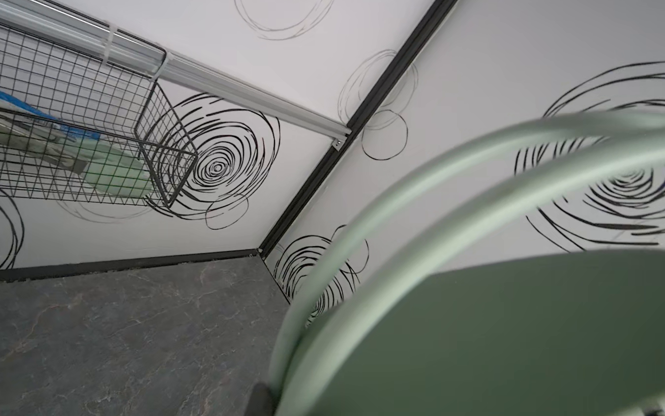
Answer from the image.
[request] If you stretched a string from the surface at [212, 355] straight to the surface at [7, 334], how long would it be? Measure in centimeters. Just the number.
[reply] 33.7
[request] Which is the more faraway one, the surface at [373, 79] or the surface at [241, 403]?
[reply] surface at [373, 79]
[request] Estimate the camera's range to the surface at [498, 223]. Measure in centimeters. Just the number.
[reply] 7.0
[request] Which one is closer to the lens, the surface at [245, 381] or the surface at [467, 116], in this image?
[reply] surface at [245, 381]
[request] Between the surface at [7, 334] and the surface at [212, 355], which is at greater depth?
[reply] surface at [212, 355]
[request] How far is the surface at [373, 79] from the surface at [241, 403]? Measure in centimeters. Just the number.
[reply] 71.7
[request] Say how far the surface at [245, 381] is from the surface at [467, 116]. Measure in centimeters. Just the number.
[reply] 68.7
